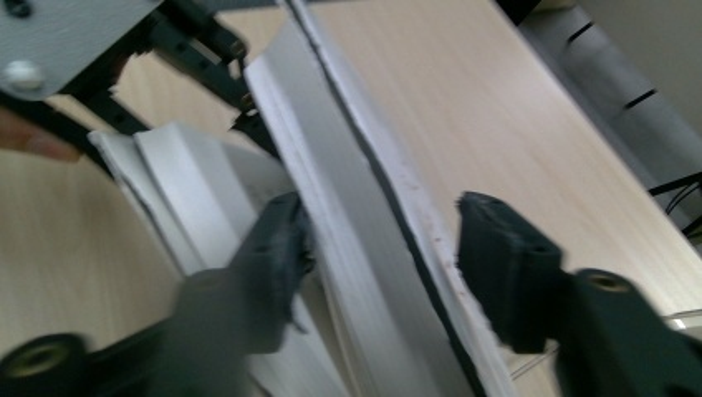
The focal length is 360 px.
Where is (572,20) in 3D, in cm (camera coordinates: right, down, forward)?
(114.5, -91.7, 184.4)

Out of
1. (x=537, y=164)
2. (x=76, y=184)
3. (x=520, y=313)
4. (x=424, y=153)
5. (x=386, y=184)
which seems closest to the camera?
(x=520, y=313)

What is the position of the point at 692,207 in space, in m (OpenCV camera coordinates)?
(1.260, 0.036, 1.316)

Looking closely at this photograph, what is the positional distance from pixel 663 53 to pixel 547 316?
1580 mm

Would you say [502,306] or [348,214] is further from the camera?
[348,214]

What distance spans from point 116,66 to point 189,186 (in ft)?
0.20

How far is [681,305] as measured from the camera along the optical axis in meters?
0.34

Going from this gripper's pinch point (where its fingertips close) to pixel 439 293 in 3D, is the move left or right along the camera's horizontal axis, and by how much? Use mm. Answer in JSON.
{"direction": "right", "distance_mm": 19}

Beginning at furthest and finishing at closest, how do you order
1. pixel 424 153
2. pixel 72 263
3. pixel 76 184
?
pixel 424 153 > pixel 76 184 > pixel 72 263

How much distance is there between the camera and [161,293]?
0.815 ft

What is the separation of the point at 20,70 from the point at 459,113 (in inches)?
14.17

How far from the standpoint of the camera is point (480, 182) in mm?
355

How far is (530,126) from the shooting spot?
40.8cm

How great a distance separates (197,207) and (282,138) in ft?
0.13

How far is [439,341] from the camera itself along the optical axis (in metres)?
0.12

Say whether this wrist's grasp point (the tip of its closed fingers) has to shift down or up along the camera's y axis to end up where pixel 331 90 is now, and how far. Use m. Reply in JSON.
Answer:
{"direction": "up", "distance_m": 0.047}

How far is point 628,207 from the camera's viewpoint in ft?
1.27

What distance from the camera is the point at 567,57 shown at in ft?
5.52

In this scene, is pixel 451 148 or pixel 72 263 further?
pixel 451 148

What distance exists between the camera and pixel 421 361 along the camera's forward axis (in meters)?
0.12

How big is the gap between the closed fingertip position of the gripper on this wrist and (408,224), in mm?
15

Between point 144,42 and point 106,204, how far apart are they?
0.550ft

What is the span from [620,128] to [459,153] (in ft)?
5.22

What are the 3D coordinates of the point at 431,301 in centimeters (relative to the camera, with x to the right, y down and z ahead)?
(2.7, 3.5, 11.9)

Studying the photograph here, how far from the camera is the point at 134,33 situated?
0.457 feet

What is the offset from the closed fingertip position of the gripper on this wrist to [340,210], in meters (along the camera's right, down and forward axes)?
(-0.013, -0.002, 0.020)

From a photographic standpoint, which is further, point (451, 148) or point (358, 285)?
point (451, 148)
